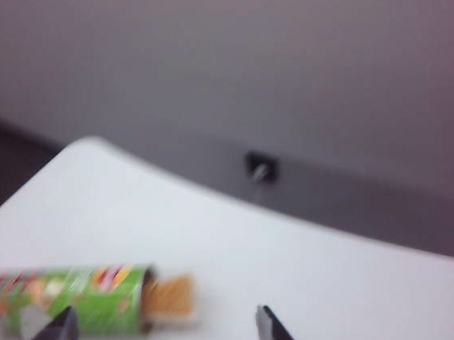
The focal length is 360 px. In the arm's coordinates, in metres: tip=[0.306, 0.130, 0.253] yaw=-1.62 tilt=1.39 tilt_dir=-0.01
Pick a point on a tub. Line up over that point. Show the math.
Tub: at (60, 298)
Where the gripper would land: below the picture
Gap right in the picture ≈ -0.196 m
Gap up in the picture ≈ 0.150 m
Picture right, in the arm's axes = (cos(yaw), sin(yaw)) = (cos(-1.62), sin(-1.62)) = (-0.049, -0.999)
Picture up, in the arm's axes = (-sin(yaw), cos(yaw)) = (0.999, -0.049)
Move = gap right · picture right + gap up · picture up = -0.196 · (-0.049, -0.999) + 0.150 · (0.999, -0.049) = (0.159, 0.188) m
Goal = tip + move = (0.306, 0.130) + (0.159, 0.188) = (0.465, 0.318) m
Length of the move = √(0.159² + 0.188²) = 0.246 m
Lined up to begin with (within 0.02 m)? 0.246 ≥ 0.02, so no
